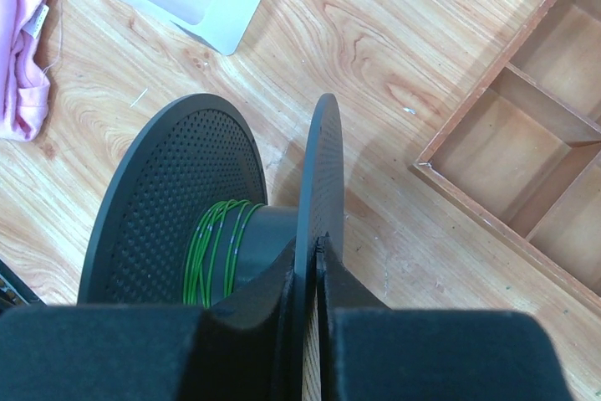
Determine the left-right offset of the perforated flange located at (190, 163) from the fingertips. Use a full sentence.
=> Relative to the jaws, the side-to-side position of the perforated flange located at (190, 163) is 6.0 cm to the left.
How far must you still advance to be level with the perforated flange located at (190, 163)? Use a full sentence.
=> The forward distance from the fingertips along the gripper's pointing direction to the perforated flange located at (190, 163) is 4.4 cm.
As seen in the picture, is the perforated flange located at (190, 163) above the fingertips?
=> Yes.
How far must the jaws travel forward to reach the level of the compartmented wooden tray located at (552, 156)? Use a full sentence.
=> Measured along the approach axis, the fingertips are short of the compartmented wooden tray located at (552, 156) by 11.8 cm.
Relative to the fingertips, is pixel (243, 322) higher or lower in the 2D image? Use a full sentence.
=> In the 2D image, pixel (243, 322) appears lower than the fingertips.
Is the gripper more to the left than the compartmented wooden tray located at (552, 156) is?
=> Yes
